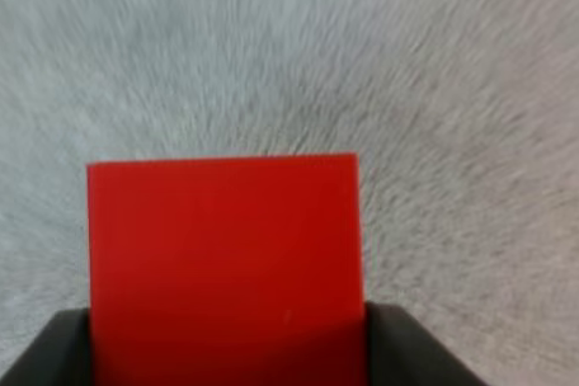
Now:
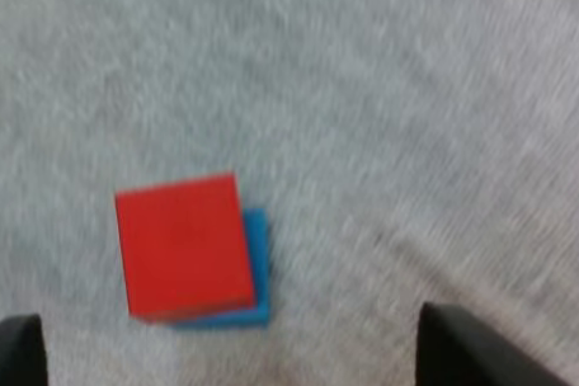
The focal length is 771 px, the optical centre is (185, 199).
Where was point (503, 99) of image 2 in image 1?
out of view
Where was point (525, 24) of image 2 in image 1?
out of view
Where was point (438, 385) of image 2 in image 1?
on the gripper
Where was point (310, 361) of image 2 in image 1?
out of view
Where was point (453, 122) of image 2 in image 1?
out of view
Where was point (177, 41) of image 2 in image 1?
out of view
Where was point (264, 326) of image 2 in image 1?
out of view
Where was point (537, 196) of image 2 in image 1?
out of view
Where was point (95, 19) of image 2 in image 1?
out of view
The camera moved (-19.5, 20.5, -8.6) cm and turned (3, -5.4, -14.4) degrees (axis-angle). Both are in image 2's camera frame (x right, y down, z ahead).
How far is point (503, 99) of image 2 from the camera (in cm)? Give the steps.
Match in image 1: out of view, so can't triangulate
Depth by eye ~ 31.3 cm
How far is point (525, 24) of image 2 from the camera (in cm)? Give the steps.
Match in image 1: out of view, so can't triangulate
Depth by eye ~ 31.9 cm
